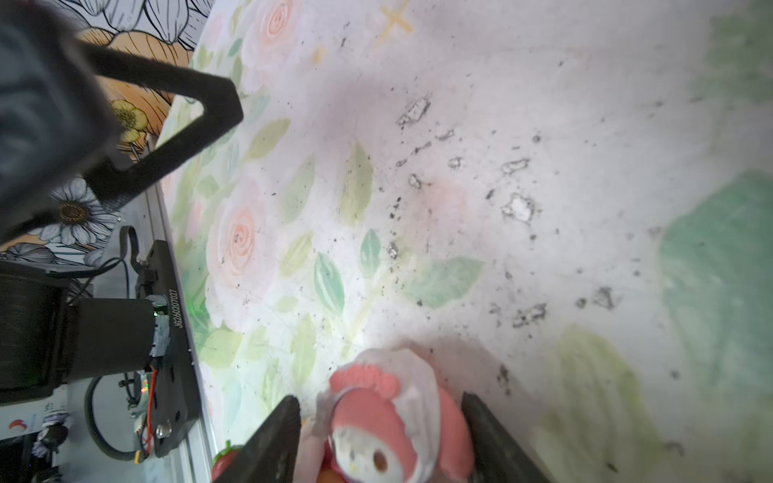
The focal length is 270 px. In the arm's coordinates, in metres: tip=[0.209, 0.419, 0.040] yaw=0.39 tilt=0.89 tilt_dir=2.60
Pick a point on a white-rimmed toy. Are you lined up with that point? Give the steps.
White-rimmed toy: at (389, 422)
Going straight down, the gripper lands at: (375, 410)
Gap right in the picture ~ 0.011 m
Gap up in the picture ~ 0.001 m
Picture right, in the arm's axes = (cos(yaw), sin(yaw)) = (cos(0.39), sin(0.39)) = (0.925, 0.380)
Picture up, in the arm's axes = (-sin(yaw), cos(yaw)) = (-0.380, 0.925)
Move = gap right * picture right + gap up * picture up = 0.011 * (0.925, 0.380) + 0.001 * (-0.380, 0.925) = (0.010, 0.005) m
New position = tip + move = (0.209, 0.419) + (0.010, 0.005) = (0.219, 0.424) m
Distance to move = sqrt(0.010**2 + 0.005**2) = 0.011 m
Lined up (within 0.02 m)? 0.011 < 0.02, so yes
